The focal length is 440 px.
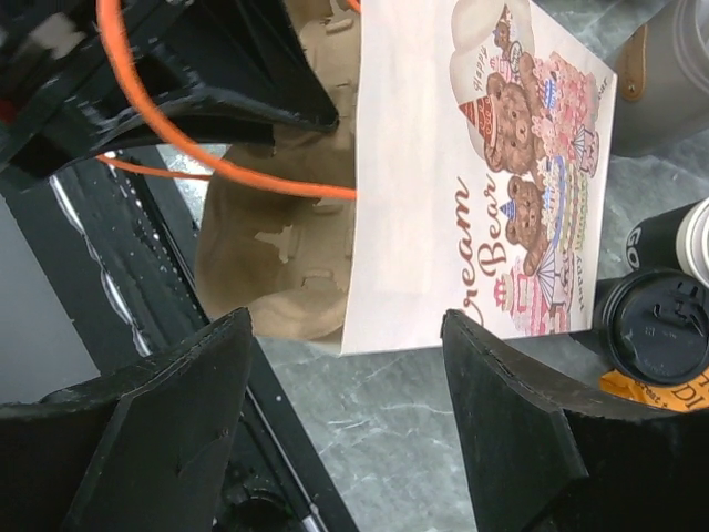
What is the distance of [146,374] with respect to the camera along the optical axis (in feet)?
0.29

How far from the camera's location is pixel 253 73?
0.17 meters

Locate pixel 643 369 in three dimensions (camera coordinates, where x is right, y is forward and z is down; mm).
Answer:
(205, 315, 78)

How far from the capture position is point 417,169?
0.607ft

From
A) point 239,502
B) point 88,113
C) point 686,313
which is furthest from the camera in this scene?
point 239,502

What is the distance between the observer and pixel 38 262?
1.415 ft

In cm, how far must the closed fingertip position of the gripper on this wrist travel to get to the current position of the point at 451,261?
7.4

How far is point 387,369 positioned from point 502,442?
1.166ft

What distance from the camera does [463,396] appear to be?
0.12 m

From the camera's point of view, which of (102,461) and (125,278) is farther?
(125,278)

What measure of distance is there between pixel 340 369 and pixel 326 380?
1.8 cm

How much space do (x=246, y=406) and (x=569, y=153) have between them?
0.36 m

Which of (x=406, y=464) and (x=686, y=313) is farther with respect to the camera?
(x=406, y=464)

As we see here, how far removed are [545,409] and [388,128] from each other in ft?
0.43

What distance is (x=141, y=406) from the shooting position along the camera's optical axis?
0.244ft

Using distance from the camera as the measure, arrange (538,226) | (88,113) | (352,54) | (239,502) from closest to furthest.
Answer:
(88,113)
(352,54)
(538,226)
(239,502)

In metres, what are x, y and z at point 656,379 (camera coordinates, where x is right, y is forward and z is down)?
(0.215, 0.316, 0.085)

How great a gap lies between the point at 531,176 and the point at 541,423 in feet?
0.73

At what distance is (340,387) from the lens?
43.2 centimetres

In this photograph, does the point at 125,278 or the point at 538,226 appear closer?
the point at 538,226

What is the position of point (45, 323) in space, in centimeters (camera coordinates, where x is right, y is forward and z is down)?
(-31.7, 43.1, 5.9)

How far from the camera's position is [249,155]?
226mm

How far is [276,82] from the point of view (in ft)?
0.58

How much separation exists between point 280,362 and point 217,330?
0.33 m

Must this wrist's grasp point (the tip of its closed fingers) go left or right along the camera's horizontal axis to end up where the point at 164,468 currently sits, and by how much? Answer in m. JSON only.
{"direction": "left", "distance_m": 0.033}

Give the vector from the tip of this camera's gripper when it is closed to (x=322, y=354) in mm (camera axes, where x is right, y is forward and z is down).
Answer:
(-34, 283, 71)

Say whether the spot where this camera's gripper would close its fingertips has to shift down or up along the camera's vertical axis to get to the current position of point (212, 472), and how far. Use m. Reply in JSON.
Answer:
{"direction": "down", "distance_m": 0.034}
